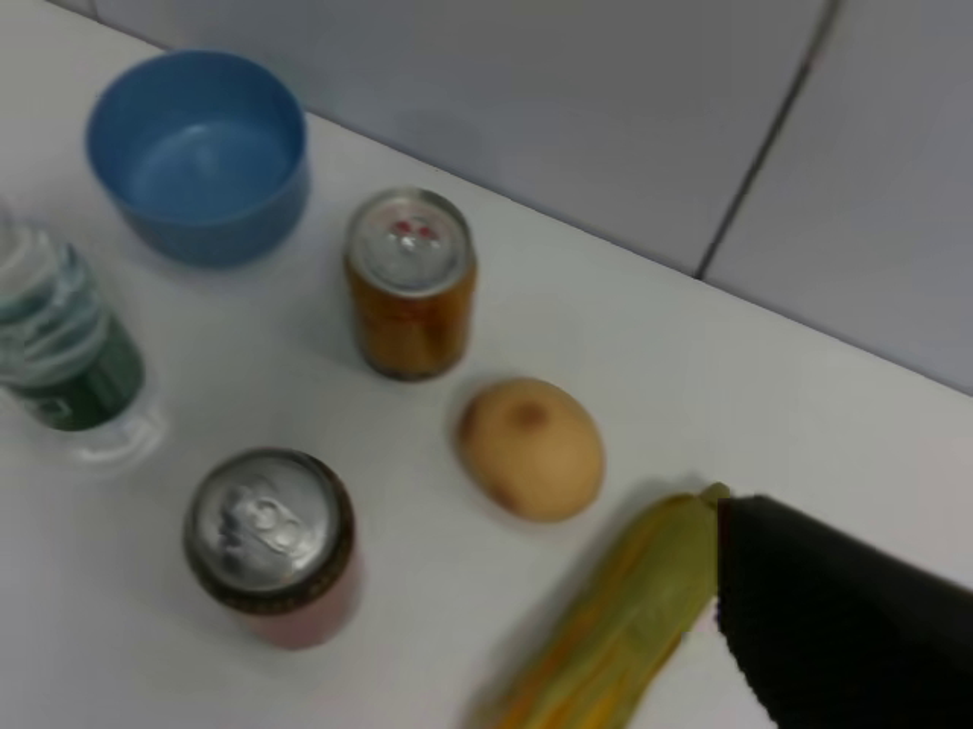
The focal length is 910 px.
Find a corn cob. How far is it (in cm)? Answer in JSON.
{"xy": [649, 588], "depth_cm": 37.0}
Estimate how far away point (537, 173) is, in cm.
50.4
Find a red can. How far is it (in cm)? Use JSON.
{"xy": [268, 535], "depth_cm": 32.1}
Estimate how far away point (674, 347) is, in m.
0.47
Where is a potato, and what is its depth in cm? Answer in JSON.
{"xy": [528, 444], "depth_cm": 40.6}
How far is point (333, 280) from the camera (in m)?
0.50
